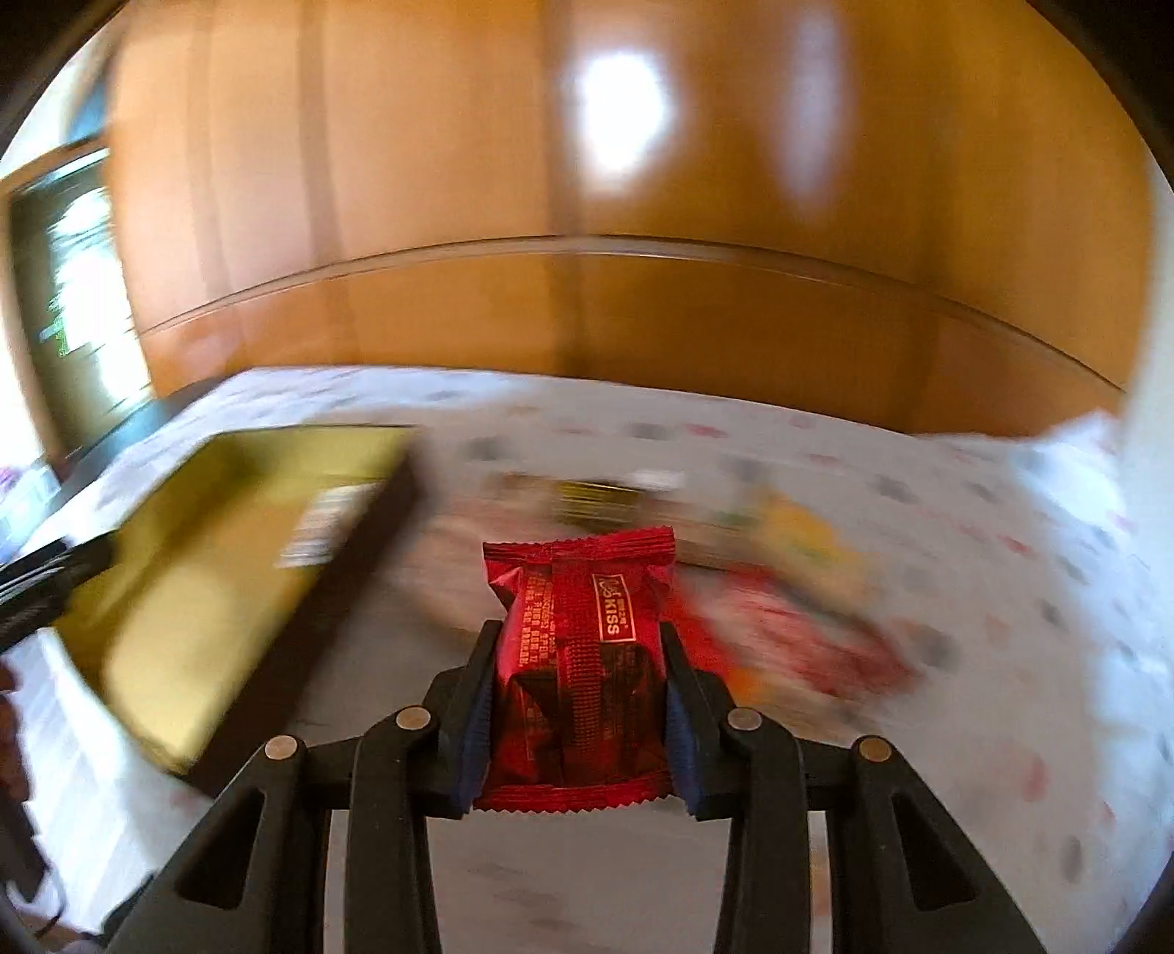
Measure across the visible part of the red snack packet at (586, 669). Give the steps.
Physical span ≈ 3.7 cm
Opposite edges: (496, 668), (664, 670)
Apparent span = √((664 − 496)² + (670 − 668)²) = 168 px
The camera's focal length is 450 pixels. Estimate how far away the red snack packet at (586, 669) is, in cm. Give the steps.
Depth = focal length × physical span / apparent span = 450 × 3.7 / 168 = 9.9 cm
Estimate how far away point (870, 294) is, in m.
0.337
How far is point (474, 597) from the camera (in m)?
0.196
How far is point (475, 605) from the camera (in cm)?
19.2
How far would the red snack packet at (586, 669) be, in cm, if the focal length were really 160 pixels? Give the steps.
Depth = focal length × physical span / apparent span = 160 × 3.7 / 168 = 3.5 cm
